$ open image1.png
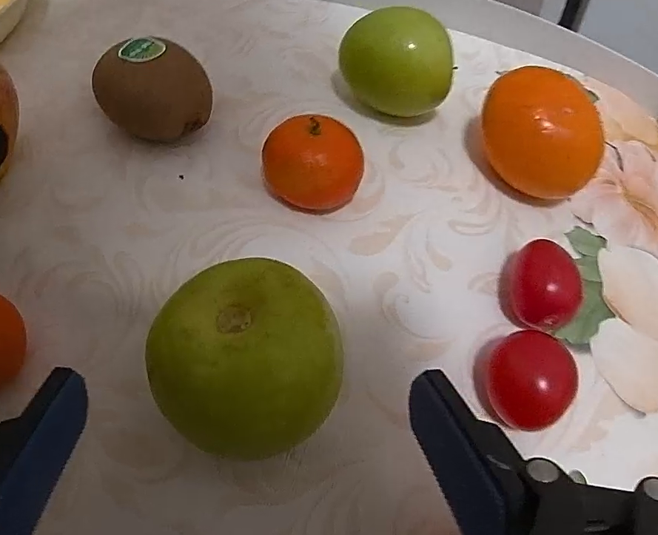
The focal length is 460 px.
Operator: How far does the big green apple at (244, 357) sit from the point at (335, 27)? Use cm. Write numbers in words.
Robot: twenty-three centimetres
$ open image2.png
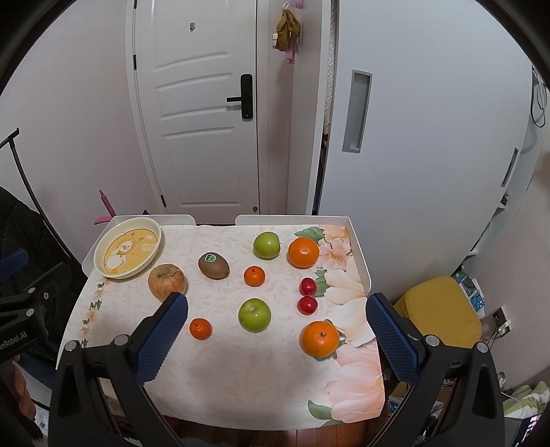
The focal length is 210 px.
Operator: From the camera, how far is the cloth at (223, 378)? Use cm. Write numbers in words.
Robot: twenty-six centimetres
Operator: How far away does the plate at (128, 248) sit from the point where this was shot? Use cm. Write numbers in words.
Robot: forty-four centimetres
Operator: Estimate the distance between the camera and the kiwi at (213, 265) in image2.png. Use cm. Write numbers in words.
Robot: thirty-eight centimetres
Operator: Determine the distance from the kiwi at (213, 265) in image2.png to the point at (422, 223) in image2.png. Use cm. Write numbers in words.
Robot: sixty-eight centimetres
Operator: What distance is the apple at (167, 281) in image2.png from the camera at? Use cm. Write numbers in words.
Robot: thirty-two centimetres
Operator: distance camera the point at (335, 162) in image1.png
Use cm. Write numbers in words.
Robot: sixteen centimetres
